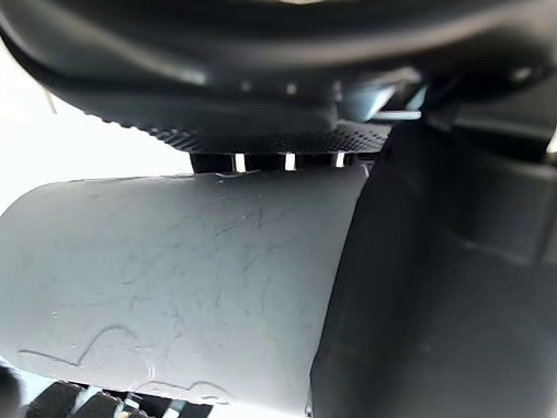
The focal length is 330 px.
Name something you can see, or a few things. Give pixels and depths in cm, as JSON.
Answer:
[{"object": "cup", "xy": [173, 285], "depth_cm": 7.6}]

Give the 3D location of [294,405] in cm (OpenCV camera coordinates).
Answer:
(0.4, 4.4, 6.9)

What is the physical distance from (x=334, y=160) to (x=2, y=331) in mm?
111

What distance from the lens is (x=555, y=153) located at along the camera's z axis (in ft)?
0.153

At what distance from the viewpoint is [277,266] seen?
0.070m

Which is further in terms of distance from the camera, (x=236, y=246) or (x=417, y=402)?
(x=236, y=246)

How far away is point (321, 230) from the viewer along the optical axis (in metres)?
0.071

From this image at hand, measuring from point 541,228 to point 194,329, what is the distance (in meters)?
0.067

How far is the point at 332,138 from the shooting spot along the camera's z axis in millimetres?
77

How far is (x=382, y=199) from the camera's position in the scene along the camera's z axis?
0.053 meters

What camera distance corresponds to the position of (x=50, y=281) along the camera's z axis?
87 millimetres

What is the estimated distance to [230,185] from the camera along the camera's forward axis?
0.084 metres

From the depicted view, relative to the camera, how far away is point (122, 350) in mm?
80

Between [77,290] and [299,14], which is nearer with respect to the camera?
[299,14]

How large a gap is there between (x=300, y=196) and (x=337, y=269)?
0.064 feet

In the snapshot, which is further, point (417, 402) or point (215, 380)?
point (215, 380)

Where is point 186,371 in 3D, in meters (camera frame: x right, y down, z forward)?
(-0.022, 0.039, 0.075)
